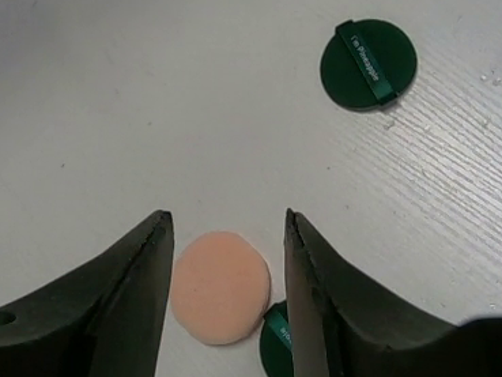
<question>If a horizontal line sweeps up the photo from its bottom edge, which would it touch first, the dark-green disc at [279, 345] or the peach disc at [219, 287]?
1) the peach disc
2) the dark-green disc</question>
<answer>2</answer>
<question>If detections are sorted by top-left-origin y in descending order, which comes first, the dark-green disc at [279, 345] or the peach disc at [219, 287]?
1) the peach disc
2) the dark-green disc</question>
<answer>2</answer>
